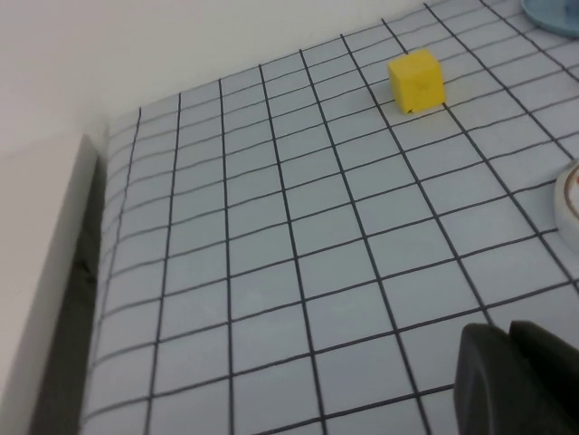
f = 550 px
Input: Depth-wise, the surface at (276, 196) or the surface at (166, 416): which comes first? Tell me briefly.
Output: Looks like the surface at (166, 416).
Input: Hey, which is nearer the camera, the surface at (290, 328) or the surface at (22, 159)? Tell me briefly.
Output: The surface at (290, 328) is closer to the camera.
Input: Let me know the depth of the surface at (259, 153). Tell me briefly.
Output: That's 0.508 meters.
